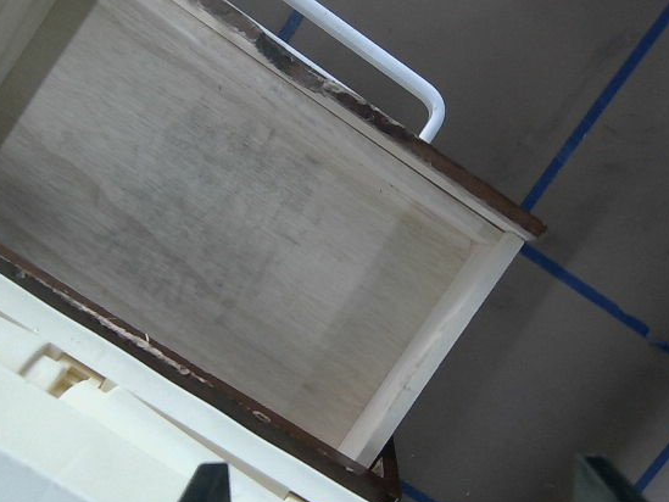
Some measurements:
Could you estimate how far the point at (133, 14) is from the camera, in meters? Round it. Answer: 0.35 meters
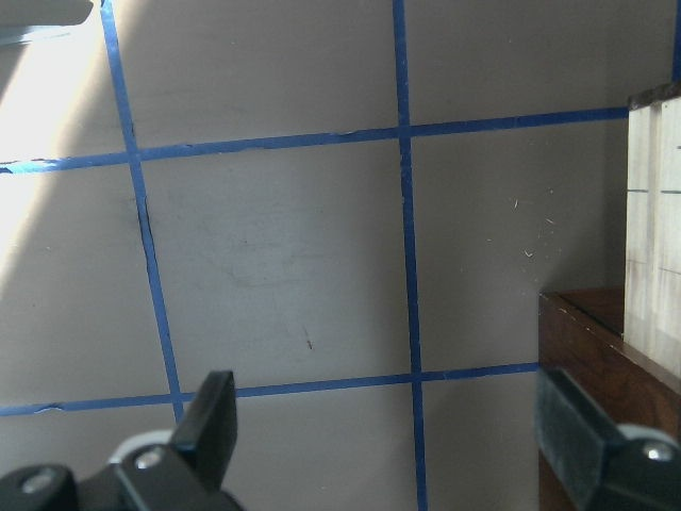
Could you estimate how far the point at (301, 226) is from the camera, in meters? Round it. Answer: 0.45 meters
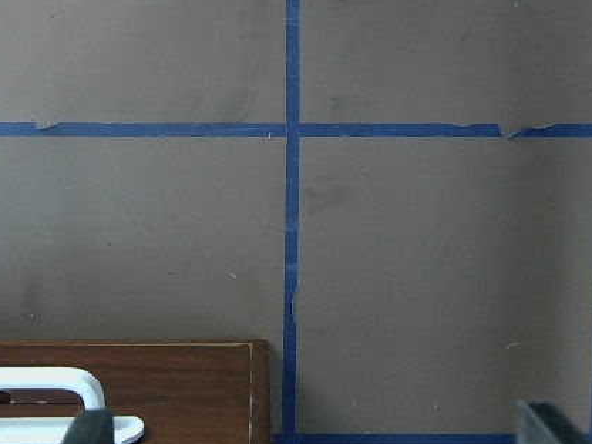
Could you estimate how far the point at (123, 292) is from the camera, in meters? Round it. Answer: 0.50 meters
